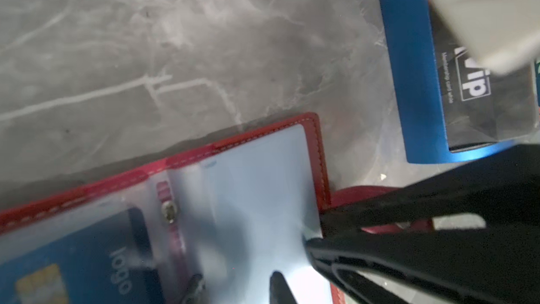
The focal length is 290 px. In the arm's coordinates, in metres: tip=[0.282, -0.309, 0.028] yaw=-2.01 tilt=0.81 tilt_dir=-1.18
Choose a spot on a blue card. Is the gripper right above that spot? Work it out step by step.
Blue card: at (59, 288)
Where the gripper would land: (231, 274)
Gap right in the image ≈ -0.051 m
Gap up in the image ≈ 0.007 m (measured parallel to the ground, though from here the point appears below the landing spot)
Image right, in the arm's axes = (cos(yaw), sin(yaw)) = (cos(-2.01), sin(-2.01)) = (-0.425, -0.905)
Image up, in the arm's axes = (-sin(yaw), cos(yaw)) = (0.905, -0.425)
Move = gap right * image right + gap up * image up = -0.051 * (-0.425, -0.905) + 0.007 * (0.905, -0.425) = (0.028, 0.043) m
New position = tip + move = (0.282, -0.309) + (0.028, 0.043) = (0.310, -0.266) m
Distance to move = sqrt(0.028^2 + 0.043^2) = 0.051 m
Lined up (within 0.02 m)? 0.051 >= 0.02, so no
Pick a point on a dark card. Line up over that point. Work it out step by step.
Dark card: at (486, 105)
Where the gripper would land: (231, 274)
Gap right in the image ≈ 0.156 m
Gap up in the image ≈ 0.066 m
Image right, in the arm's axes = (cos(yaw), sin(yaw)) = (cos(-2.01), sin(-2.01)) = (-0.425, -0.905)
Image up, in the arm's axes = (-sin(yaw), cos(yaw)) = (0.905, -0.425)
Move = gap right * image right + gap up * image up = 0.156 * (-0.425, -0.905) + 0.066 * (0.905, -0.425) = (-0.007, -0.169) m
New position = tip + move = (0.282, -0.309) + (-0.007, -0.169) = (0.275, -0.478) m
Distance to move = sqrt((-0.007)^2 + (-0.169)^2) = 0.169 m
Lined up already (within 0.02 m)? 0.169 >= 0.02, so no
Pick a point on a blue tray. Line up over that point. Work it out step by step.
Blue tray: at (410, 65)
Where the gripper would land: (231, 274)
Gap right in the image ≈ 0.127 m
Gap up in the image ≈ 0.090 m
Image right, in the arm's axes = (cos(yaw), sin(yaw)) = (cos(-2.01), sin(-2.01)) = (-0.425, -0.905)
Image up, in the arm's axes = (-sin(yaw), cos(yaw)) = (0.905, -0.425)
Move = gap right * image right + gap up * image up = 0.127 * (-0.425, -0.905) + 0.090 * (0.905, -0.425) = (0.027, -0.153) m
New position = tip + move = (0.282, -0.309) + (0.027, -0.153) = (0.309, -0.462) m
Distance to move = sqrt(0.027^2 + (-0.153)^2) = 0.155 m
Lined up already (within 0.02 m)? 0.155 >= 0.02, so no
